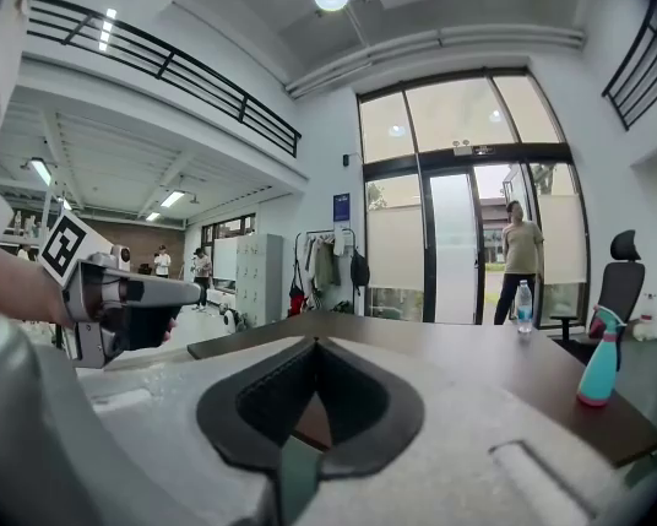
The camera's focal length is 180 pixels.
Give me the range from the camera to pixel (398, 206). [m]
2.718 metres.
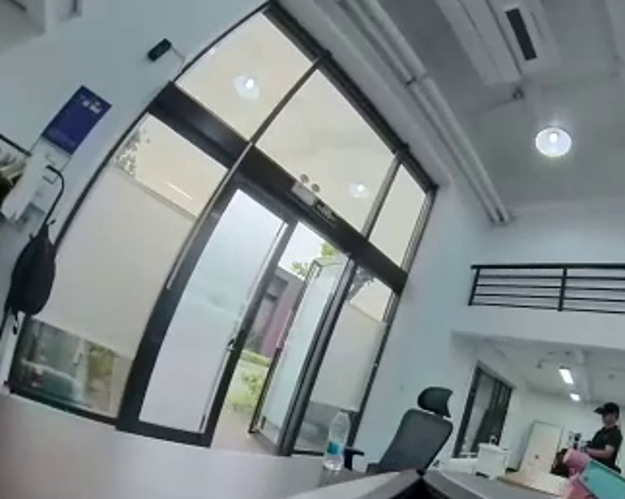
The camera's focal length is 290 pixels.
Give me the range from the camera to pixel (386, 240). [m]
3.972 metres.
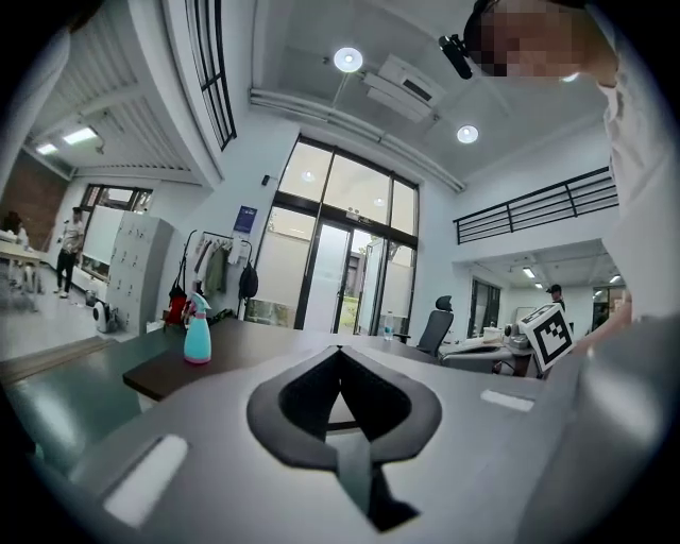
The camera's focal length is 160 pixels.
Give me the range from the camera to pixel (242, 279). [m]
2.033 metres.
